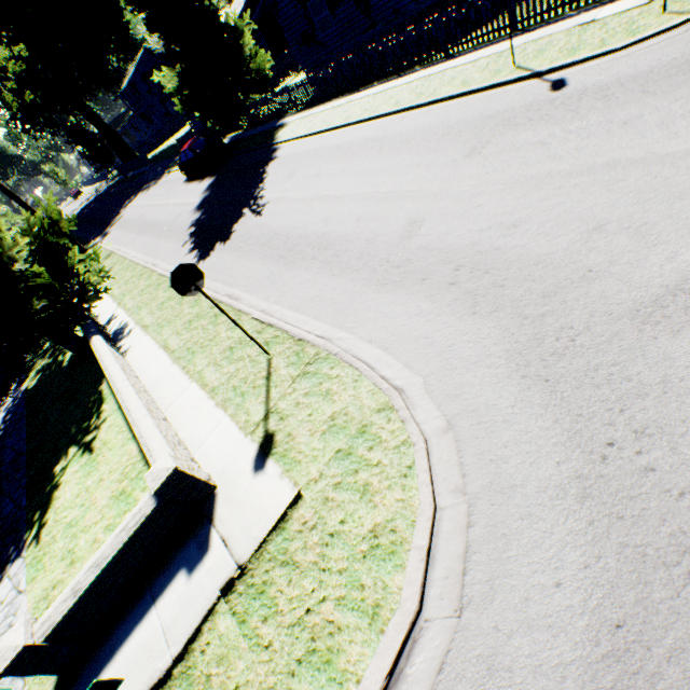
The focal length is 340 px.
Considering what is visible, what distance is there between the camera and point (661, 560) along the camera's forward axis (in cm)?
275

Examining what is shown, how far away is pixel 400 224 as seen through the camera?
7.56 m

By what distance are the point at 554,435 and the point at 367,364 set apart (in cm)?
271

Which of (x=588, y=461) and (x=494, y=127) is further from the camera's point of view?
(x=494, y=127)

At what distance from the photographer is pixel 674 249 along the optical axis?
4.24 metres

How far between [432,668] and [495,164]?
817cm

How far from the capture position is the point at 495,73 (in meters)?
9.73

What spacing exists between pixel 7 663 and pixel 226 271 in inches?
354

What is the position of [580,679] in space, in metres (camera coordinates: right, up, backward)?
(1.76, -2.50, -2.58)

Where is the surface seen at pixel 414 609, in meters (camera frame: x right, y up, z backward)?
(0.65, -2.49, -3.25)

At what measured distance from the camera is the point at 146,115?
60.9 meters

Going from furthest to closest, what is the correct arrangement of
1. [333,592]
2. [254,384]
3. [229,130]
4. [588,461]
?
1. [229,130]
2. [254,384]
3. [333,592]
4. [588,461]

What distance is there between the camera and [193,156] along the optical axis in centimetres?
2156

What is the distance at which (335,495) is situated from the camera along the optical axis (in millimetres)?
4328

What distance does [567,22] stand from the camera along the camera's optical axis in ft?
31.3

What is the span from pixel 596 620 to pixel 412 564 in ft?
4.95

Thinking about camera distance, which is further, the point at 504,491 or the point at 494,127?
the point at 494,127

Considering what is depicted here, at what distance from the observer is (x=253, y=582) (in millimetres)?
4152

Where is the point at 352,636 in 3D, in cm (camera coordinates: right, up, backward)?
(7, -284, -336)

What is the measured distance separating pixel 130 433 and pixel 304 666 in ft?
20.4

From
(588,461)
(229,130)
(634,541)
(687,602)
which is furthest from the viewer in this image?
(229,130)

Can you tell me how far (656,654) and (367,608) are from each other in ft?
7.44
